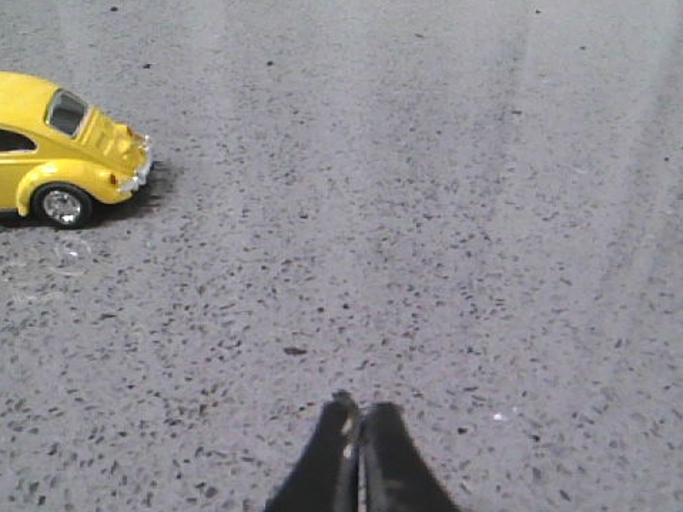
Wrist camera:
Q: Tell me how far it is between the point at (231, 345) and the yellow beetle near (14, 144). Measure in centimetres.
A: Approximately 10.0 cm.
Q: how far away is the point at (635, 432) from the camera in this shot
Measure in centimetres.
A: Close to 17.1 cm.
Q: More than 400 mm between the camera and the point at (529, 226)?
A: no
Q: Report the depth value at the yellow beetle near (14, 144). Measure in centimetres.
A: That's 22.6 cm.
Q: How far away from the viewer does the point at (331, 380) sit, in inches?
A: I'd say 7.2 in.
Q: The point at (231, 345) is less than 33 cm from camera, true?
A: yes
